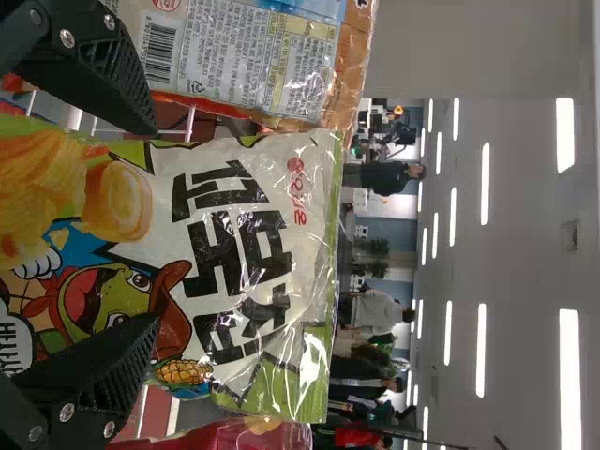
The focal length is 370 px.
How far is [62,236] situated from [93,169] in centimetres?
3.6

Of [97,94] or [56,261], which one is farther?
[56,261]

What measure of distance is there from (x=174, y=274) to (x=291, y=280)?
5.6 cm

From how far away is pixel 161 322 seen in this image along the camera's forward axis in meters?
0.169

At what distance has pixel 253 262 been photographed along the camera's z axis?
0.180 m

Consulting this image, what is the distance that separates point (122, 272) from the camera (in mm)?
171

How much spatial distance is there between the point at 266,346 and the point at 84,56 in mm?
143

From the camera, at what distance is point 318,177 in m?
0.208

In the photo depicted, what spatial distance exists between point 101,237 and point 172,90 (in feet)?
0.316

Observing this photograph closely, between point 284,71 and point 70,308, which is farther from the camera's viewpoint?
point 284,71

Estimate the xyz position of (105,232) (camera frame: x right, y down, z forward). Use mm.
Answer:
(-93, 5, 173)

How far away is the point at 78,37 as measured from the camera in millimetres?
101

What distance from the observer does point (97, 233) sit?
17.2 centimetres

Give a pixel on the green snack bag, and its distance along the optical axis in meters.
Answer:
(235,272), 0.177 meters

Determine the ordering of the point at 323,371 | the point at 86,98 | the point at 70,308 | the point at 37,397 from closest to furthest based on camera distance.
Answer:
the point at 37,397 → the point at 86,98 → the point at 70,308 → the point at 323,371

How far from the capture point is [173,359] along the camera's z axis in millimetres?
170

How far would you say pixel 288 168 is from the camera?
0.203m

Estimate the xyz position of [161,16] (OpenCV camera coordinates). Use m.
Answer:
(-0.080, -0.116, 0.206)
